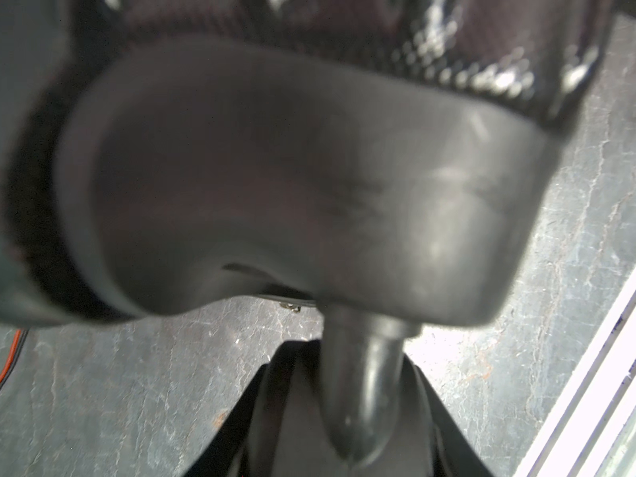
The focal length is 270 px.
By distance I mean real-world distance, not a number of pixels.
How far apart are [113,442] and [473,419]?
0.35 m

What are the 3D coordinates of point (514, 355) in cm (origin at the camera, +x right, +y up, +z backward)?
(18.4, -10.2, -23.9)

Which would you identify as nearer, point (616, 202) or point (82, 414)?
point (616, 202)

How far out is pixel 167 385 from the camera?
0.27 meters

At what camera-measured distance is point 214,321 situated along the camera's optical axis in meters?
0.27

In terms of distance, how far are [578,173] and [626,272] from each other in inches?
3.77

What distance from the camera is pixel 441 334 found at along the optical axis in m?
0.25

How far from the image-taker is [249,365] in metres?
0.27

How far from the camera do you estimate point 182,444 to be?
273 mm

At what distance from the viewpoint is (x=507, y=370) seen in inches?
9.46

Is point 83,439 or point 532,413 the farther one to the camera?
point 83,439

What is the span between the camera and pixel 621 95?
22.5cm

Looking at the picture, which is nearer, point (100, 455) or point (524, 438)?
point (524, 438)

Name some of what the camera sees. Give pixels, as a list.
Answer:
- wheel stem (357, 392)

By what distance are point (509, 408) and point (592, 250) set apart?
0.16m

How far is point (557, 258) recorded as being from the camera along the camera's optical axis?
233mm

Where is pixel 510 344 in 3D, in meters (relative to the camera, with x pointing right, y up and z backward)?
(0.181, -0.093, -0.240)

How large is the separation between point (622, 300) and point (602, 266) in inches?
1.36
